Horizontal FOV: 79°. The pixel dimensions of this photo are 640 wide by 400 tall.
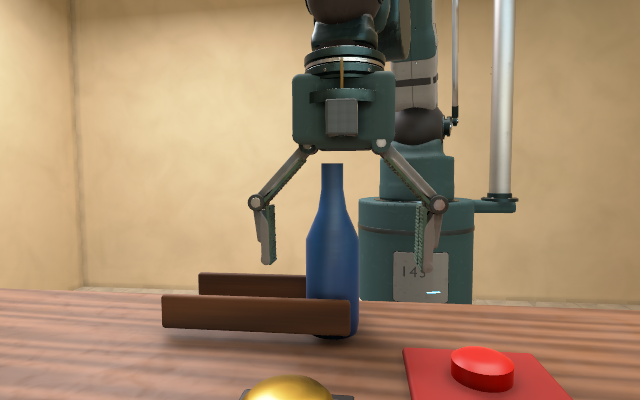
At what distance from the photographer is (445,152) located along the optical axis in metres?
2.92

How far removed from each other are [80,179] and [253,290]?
3378 mm

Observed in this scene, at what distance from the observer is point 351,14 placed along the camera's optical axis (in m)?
0.41

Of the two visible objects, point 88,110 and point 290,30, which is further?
point 88,110

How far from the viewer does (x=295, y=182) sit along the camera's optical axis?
10.088 feet

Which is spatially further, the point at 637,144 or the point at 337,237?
the point at 637,144

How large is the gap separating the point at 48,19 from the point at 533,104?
3697mm

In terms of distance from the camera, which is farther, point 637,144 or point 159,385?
point 637,144

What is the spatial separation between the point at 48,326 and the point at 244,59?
9.432ft

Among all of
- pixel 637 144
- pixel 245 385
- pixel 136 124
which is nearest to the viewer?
pixel 245 385

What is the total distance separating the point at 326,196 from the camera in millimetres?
448

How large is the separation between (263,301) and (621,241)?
327.8 centimetres

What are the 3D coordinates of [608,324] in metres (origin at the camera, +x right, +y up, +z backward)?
(0.357, -0.154, -0.482)

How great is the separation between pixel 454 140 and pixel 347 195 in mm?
899

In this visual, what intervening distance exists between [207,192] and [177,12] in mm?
1447

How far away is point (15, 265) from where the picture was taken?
2.71m

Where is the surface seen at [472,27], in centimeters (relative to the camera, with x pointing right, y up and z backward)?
(111.2, 125.7, -283.8)

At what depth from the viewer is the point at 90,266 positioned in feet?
10.96

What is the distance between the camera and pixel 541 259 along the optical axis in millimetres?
2892

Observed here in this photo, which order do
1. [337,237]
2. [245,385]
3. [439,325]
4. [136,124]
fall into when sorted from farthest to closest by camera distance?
[136,124]
[439,325]
[337,237]
[245,385]

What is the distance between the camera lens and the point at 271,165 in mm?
3089

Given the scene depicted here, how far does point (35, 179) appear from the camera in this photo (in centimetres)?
287.0

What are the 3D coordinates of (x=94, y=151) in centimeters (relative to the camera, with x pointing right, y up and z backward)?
(-188.9, 40.6, -326.2)
